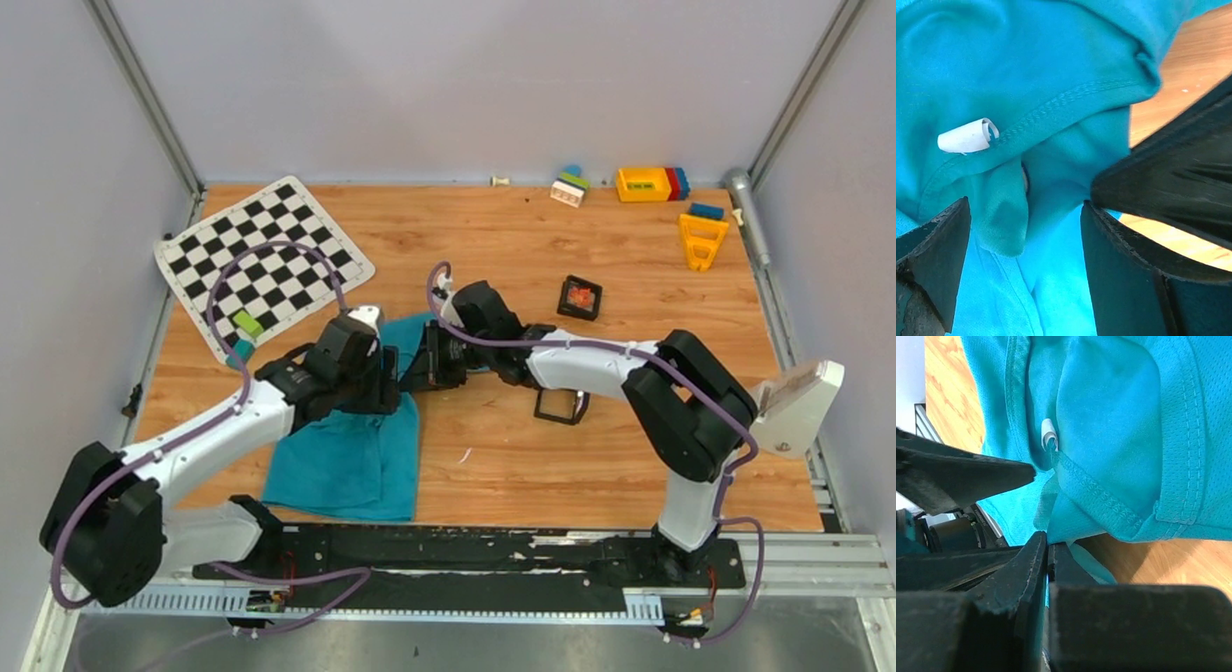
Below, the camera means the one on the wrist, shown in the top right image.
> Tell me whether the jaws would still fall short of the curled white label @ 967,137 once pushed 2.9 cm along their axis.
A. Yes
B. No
B. No
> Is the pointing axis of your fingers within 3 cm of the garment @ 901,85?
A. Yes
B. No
B. No
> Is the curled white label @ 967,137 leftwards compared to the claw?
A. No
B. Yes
B. Yes
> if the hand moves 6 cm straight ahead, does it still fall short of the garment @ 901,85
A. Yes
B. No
B. No
